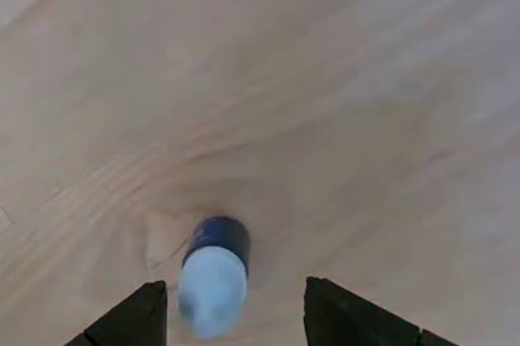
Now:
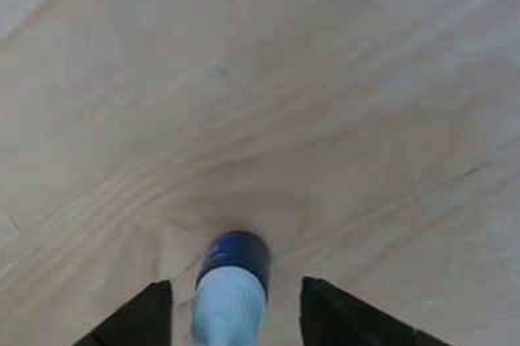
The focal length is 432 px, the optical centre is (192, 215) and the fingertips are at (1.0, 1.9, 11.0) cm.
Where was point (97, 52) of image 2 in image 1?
[86, 50]
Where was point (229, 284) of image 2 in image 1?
[212, 264]
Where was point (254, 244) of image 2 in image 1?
[235, 228]
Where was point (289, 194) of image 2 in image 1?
[268, 181]
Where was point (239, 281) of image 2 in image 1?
[222, 261]
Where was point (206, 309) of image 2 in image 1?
[191, 287]
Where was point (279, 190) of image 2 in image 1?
[258, 177]
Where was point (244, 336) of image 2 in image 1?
[228, 312]
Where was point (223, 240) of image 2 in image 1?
[207, 225]
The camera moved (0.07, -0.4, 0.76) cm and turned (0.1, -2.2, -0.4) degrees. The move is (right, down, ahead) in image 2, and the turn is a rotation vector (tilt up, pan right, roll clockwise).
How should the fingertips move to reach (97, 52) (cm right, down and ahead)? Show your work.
Same point in image 1: (86, 50)
Lens distortion: small
Without the rotation = (86, 50) rotated by (-0.1, 2.2, 0.4) degrees = (105, 52)
Shift in x = 105 − 97 = 8 px, too small to triangulate
Depth by eye ≈ 12.2 cm
Right of the camera = (x − centre x) × depth ÷ focal length = (97 − 192) × 12.2 ÷ 432 = -2.7 cm
Down from the camera = (y − centre y) × depth ÷ focal length = (52 − 215) × 12.2 ÷ 432 = -4.6 cm
Offset = (right, down, depth) − fingertips = (-2.7, -4.6, 12.2) − (1.0, 1.9, 11.0) = (-3.7, -6.5, 1.2) cm
Between the fingers? no
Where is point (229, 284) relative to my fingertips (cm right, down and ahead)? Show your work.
Same point in image 1: (212, 264)
Lens distortion: small
Without the rotation = (212, 264) rotated by (-0.1, 2.2, 0.4) degrees = (228, 265)
Shift in y = 265 − 284 = -19 px
Pixels from centre = 265 − 215 = 50 px
Depth = (focal length × move down − pixels from centre × move ahead) ÷ shift = (432 × (-0.4) − 50 × 0.76) ÷ (-19) = (-172.8 − 38) ÷ (-19) = -210.8 ÷ (-19) = 11.1 cm
Right of the camera = (x − centre x) × depth ÷ focal length = (229 − 192) × 11.1 ÷ 432 = 1.0 cm
Down from the camera = (y − centre y) × depth ÷ focal length = (284 − 215) × 11.1 ÷ 432 = 1.8 cm
Offset = (right, down, depth) − fingertips = (1.0, 1.8, 11.1) − (1.0, 1.9, 11.0) = (0.0, -0.1, 0.1) cm
Between the fingers? yes
